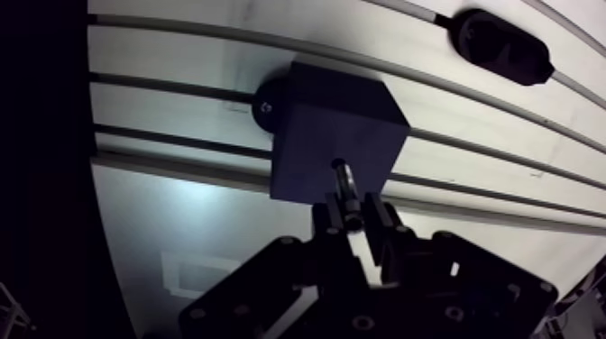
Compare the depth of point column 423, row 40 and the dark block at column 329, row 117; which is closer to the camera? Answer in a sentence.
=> Of point column 423, row 40 and the dark block at column 329, row 117, the lower depth value goes to the dark block at column 329, row 117.
